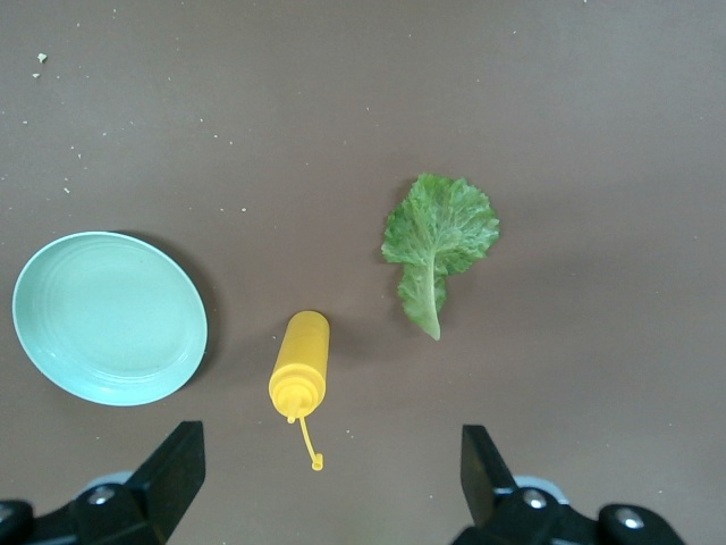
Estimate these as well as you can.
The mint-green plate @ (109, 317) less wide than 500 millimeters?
Yes
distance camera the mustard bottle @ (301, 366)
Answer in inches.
Around 14.3 inches
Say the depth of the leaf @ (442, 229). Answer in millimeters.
Around 458 millimeters
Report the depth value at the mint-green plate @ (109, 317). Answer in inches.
Around 18.9 inches
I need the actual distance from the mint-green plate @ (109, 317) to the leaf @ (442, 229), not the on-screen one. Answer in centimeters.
Around 37.5 centimeters
